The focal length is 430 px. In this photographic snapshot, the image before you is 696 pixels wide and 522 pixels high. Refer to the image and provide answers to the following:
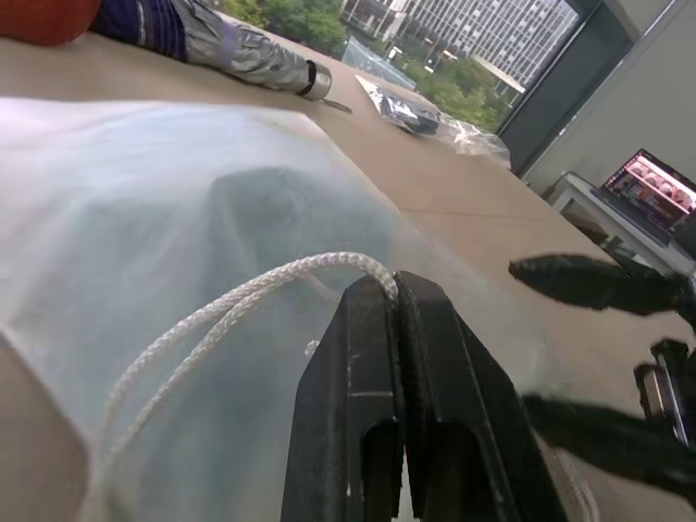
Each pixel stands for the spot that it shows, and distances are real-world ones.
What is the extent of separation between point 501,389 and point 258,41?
36.6 centimetres

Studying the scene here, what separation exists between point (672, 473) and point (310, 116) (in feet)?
1.163

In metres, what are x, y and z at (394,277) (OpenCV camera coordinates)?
(0.010, 0.002, 0.091)

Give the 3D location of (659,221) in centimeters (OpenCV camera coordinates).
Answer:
(90.8, -13.2, 123.1)

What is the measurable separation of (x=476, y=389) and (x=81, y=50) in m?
0.310

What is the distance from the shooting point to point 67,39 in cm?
25.1

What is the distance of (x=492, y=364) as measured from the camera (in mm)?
66

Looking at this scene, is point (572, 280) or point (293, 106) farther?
point (293, 106)

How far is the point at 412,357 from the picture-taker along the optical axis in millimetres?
67

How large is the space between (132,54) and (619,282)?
12.97 inches

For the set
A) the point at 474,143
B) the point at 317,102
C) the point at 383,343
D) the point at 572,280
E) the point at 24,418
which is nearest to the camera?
the point at 383,343

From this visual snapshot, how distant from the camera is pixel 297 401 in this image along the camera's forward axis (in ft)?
0.209

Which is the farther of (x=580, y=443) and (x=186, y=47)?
(x=186, y=47)

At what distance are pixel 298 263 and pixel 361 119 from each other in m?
0.421

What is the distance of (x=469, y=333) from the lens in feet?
0.233

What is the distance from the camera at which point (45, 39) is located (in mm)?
240

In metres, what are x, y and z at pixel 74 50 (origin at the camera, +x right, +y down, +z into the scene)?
(-0.165, -0.132, 0.257)

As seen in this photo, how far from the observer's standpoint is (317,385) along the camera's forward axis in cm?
6.4

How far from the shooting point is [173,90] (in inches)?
11.06

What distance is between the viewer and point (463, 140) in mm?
598

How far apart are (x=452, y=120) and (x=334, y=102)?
0.210 meters

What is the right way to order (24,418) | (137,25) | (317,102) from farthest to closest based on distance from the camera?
(317,102) > (137,25) > (24,418)
